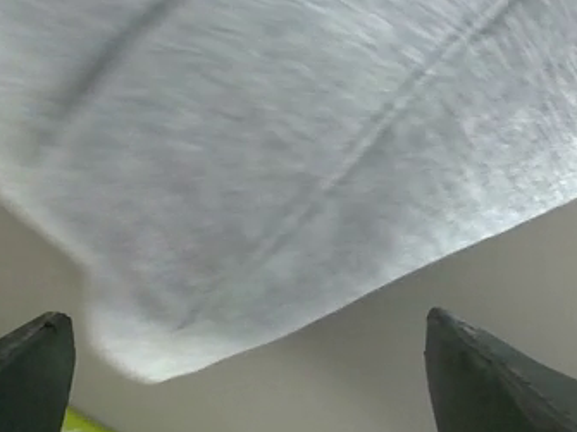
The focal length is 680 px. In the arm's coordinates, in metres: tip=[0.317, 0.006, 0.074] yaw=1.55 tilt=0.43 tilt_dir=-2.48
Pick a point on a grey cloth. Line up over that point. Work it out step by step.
Grey cloth: pixel (269, 67)
Spot straight below the gripper: (304, 204)
Error right in the picture ≈ -0.011 m
Error up in the picture ≈ 0.041 m
Picture right, in the arm's axes = (cos(yaw), sin(yaw)) = (cos(1.55), sin(1.55)) = (0.021, 1.000)
Picture up, in the arm's axes = (-sin(yaw), cos(yaw)) = (-1.000, 0.021)
Move = error right × picture right + error up × picture up = -0.011 × (0.021, 1.000) + 0.041 × (-1.000, 0.021) = (-0.041, -0.010) m
New position = tip + move = (0.317, 0.006) + (-0.041, -0.010) = (0.276, -0.004) m
Length of the move = √((-0.041)² + (-0.010)²) = 0.042 m
Lined up to begin with (within 0.02 m)? 0.042 ≥ 0.02, so no
